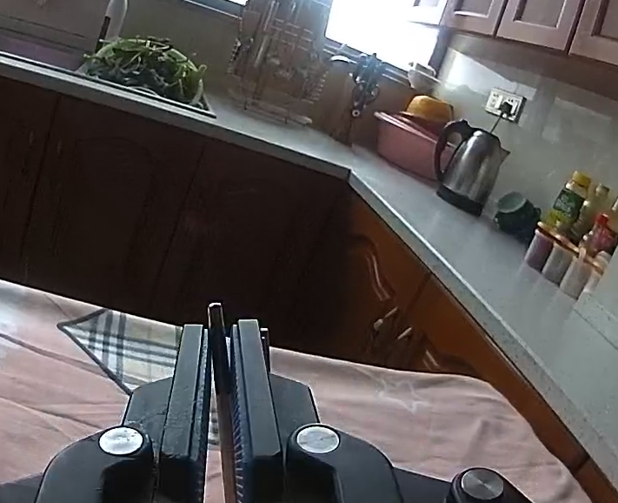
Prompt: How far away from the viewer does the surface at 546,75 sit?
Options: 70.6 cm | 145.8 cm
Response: 145.8 cm

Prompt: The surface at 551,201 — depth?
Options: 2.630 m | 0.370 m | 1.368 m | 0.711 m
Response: 1.368 m

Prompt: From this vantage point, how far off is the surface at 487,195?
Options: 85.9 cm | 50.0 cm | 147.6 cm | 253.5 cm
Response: 147.6 cm

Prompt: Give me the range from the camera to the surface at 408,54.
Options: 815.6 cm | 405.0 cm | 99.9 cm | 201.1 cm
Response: 201.1 cm

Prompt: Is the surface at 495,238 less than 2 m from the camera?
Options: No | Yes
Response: Yes

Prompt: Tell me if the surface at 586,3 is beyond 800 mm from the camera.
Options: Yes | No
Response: Yes

